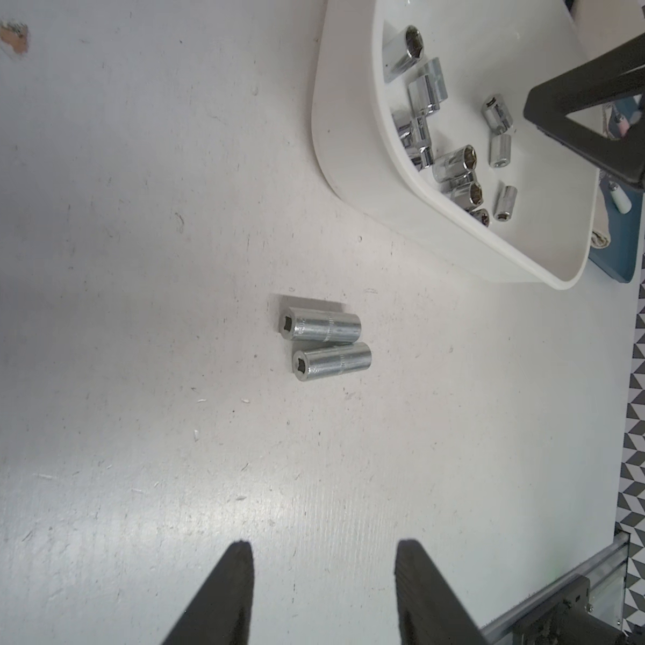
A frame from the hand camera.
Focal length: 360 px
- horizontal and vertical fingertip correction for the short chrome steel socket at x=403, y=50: Right by 64 mm, up by 137 mm.
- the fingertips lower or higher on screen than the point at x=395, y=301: Lower.
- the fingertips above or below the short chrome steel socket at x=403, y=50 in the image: Below.
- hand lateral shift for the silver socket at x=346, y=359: Right by 28 mm.
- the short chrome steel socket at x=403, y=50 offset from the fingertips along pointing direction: 212 mm.
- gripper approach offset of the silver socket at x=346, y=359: 125 mm.
